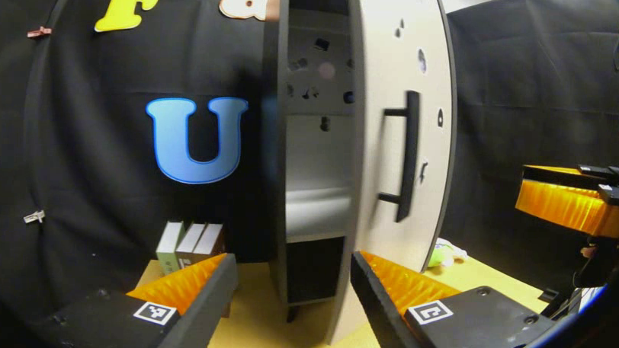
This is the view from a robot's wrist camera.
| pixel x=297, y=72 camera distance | 64.1 centimetres |
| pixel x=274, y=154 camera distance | 40.9 centimetres |
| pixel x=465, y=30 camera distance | 89.2 centimetres |
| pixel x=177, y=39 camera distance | 59.1 centimetres |
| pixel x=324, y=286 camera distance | 52.1 centimetres |
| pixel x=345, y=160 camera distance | 73.5 centimetres |
